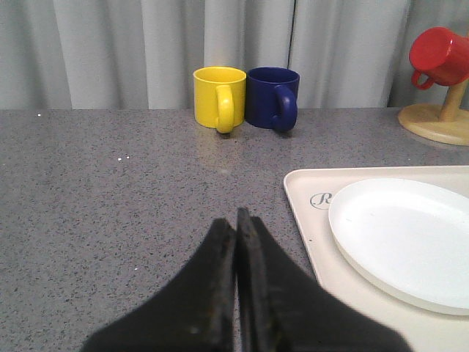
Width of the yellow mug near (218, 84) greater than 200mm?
No.

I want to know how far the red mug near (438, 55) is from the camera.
511mm.

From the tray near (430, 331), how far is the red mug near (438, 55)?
385mm.

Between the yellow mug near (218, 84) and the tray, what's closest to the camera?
The tray.

